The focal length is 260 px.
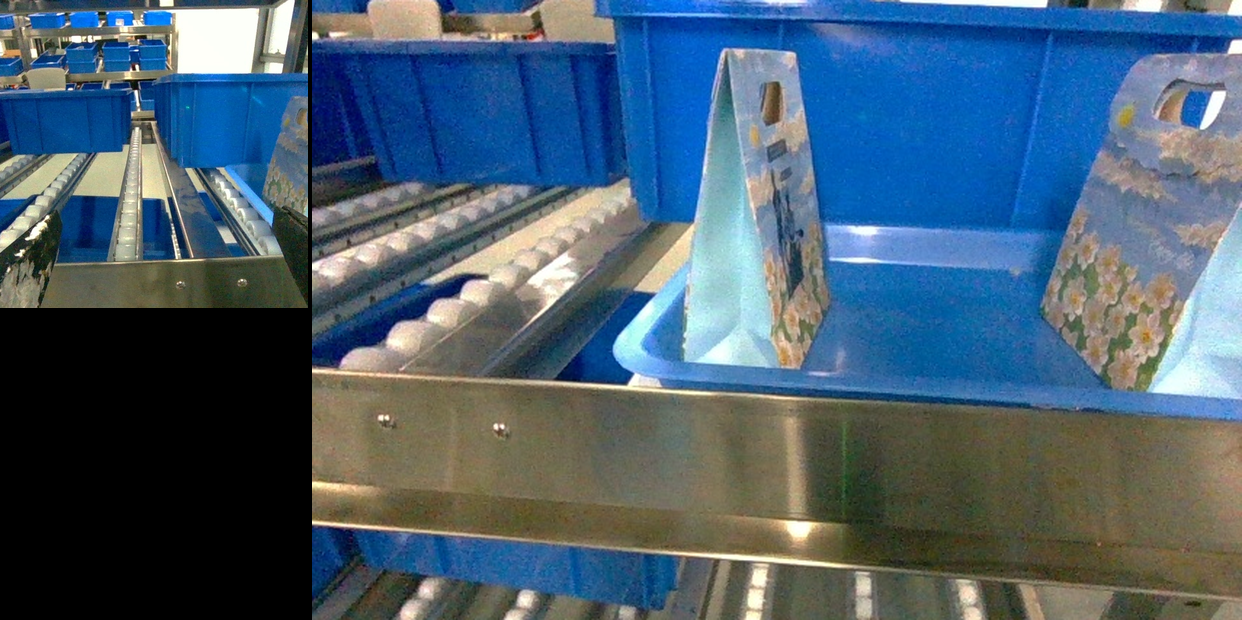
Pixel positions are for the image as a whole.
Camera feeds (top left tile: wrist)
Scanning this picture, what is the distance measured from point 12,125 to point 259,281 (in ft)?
2.224

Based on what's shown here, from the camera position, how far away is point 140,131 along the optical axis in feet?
3.395

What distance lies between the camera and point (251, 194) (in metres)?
0.348

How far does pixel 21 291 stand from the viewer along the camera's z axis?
0.071m

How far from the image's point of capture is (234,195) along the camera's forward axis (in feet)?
1.381

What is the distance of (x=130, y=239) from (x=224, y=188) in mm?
214

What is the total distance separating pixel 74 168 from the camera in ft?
1.971

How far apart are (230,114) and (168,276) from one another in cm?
31.8

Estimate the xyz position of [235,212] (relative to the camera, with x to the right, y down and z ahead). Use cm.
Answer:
(12.1, 8.7, 38.1)

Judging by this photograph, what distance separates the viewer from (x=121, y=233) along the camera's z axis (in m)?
0.327

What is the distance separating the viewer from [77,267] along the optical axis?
22.0cm

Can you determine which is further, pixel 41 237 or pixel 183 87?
pixel 183 87

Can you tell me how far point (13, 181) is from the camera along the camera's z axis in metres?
0.581

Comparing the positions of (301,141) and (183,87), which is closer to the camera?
(301,141)

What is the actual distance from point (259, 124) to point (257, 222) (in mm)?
207

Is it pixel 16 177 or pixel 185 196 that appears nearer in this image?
pixel 185 196

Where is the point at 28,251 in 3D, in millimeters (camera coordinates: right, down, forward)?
(-37, 28, 73)
